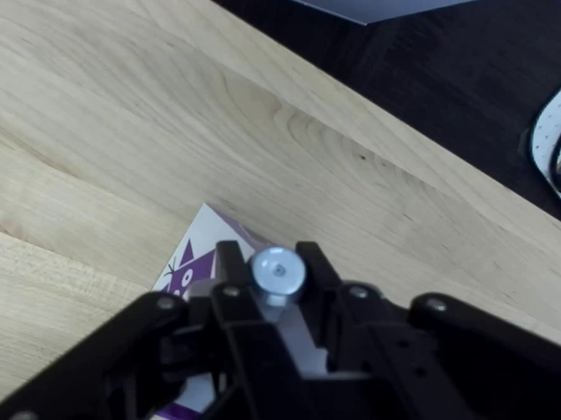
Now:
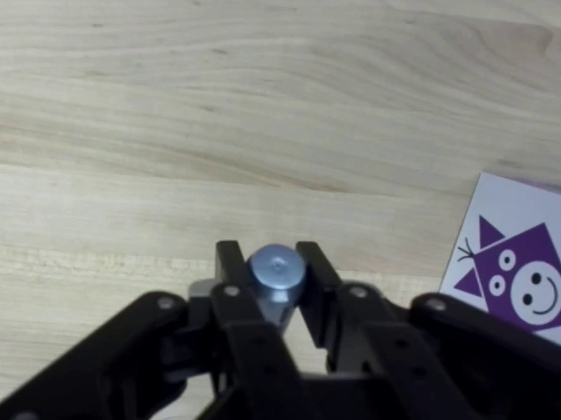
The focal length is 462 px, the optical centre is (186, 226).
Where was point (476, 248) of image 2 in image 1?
[176, 266]
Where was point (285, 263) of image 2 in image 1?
moved
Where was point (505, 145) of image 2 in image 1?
[227, 186]
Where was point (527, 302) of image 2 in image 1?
hidden
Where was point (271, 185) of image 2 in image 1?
[4, 144]
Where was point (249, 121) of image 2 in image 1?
out of view
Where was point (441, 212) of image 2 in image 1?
[161, 227]
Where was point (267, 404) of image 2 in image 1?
on the gripper
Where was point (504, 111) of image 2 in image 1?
[232, 155]
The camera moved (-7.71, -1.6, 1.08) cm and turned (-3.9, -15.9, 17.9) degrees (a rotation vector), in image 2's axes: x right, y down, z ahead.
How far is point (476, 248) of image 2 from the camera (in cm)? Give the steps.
Match in image 1: (176, 266)
Lens distortion: small
Corrected for the turn = (176, 266) rotated by (3.9, 15.9, -17.9) degrees = (313, 216)
Disparity in x = 313 - 476 = -163 px
Pixels from centre = 313 - 186 = 127 px
Depth = (focal length · move right - pixels from centre · move ahead) / disparity = (462 · (-7.71) - 127 · 1.08) / (-163) = (-3562.02 - 137.16) / (-163) = -3699.18 / (-163) = 22.7 cm
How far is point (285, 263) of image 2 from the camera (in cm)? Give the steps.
Match in image 1: it moved, so can't triangulate
Estimated depth ≈ 15.2 cm
